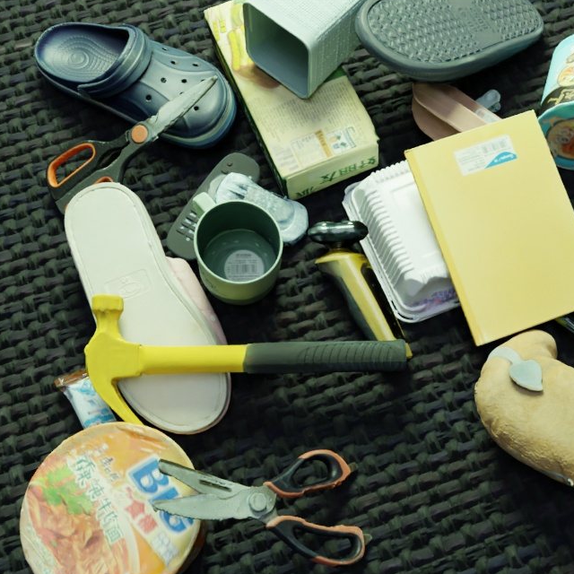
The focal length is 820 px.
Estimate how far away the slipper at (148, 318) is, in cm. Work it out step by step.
Edges: (107, 183), (196, 433)
Real size parallel to the image plane ~ 26.7 cm
Apparent size = sqrt((196 - 107)**2 + (433 - 183)**2) = 265 px
Distance = focal length * real size / apparent size = 820 * 26.7 / 265 = 82.6 cm
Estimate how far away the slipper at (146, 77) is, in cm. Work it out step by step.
Edges: (44, 31), (233, 122)
Real size parallel to the image plane ~ 23.3 cm
Apparent size = sqrt((233 - 44)**2 + (122 - 31)**2) = 210 px
Distance = focal length * real size / apparent size = 820 * 23.3 / 210 = 91.0 cm
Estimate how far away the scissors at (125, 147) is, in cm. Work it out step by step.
Edges: (46, 181), (216, 84)
Real size parallel to the image plane ~ 20.7 cm
Apparent size = sqrt((216 - 46)**2 + (181 - 84)**2) = 196 px
Distance = focal length * real size / apparent size = 820 * 20.7 / 196 = 86.6 cm
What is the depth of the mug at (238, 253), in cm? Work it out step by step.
Edges: (238, 200), (238, 305)
Real size parallel to the image plane ~ 10.4 cm
Apparent size = 305 - 200 = 105 px
Distance = focal length * real size / apparent size = 820 * 10.4 / 105 = 81.2 cm
